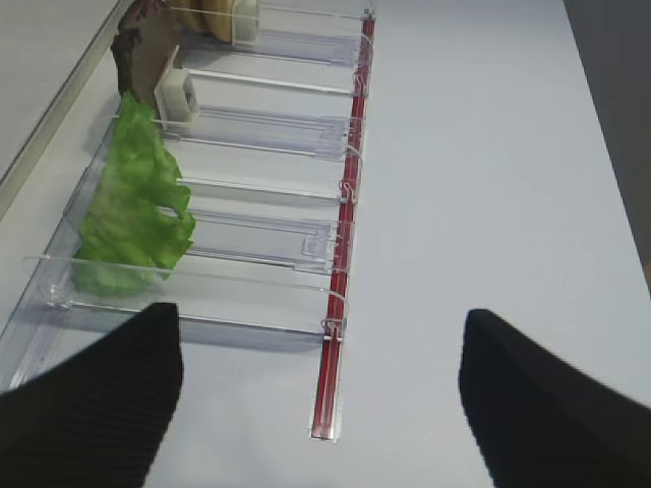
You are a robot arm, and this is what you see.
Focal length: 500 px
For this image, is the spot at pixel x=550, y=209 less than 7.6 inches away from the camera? No.
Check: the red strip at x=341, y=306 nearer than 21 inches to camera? Yes.
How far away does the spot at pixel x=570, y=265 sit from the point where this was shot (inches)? 13.3
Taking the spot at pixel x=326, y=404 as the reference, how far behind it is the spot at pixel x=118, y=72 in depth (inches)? 1.8
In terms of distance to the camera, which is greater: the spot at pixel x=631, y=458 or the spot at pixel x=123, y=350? spot at pixel x=123, y=350
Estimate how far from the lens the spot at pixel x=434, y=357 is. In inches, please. 11.6
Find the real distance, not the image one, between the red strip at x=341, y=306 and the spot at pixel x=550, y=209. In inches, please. 6.9
